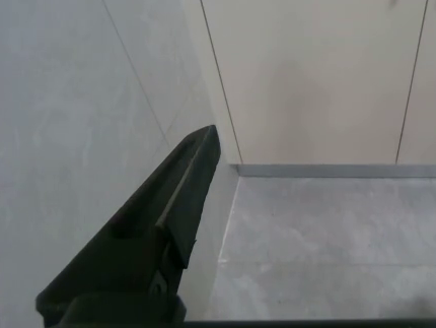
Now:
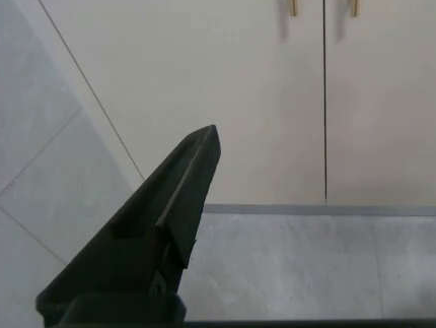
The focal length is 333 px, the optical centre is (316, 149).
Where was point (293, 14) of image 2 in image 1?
out of view
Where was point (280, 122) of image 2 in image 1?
[373, 82]
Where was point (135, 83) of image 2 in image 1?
[255, 46]
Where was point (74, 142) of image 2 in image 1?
[197, 99]
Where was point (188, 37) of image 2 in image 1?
[313, 3]
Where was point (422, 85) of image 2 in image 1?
out of view
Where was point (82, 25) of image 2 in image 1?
out of view
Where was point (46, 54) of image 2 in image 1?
[185, 19]
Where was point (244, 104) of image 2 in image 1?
[346, 65]
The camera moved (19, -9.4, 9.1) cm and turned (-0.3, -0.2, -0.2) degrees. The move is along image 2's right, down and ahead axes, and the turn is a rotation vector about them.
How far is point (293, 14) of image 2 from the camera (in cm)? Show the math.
In image 1: out of view, so can't triangulate
Depth ≈ 45.8 cm
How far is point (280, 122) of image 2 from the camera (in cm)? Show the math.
In image 1: (373, 82)
Lens distortion: small
Without the rotation = (373, 82) rotated by (0.3, 0.2, 0.2) degrees = (374, 80)
Disparity in x = 374 − 280 = 94 px
Pixels from centre = 374 − 316 = 58 px
Depth = (focal length × move right − pixels from centre × move ahead) / disparity = (333 × 19 − 58 × 9.1) / 94 = (6327 − 527.8) / 94 = 5799.2 / 94 = 61.7 cm
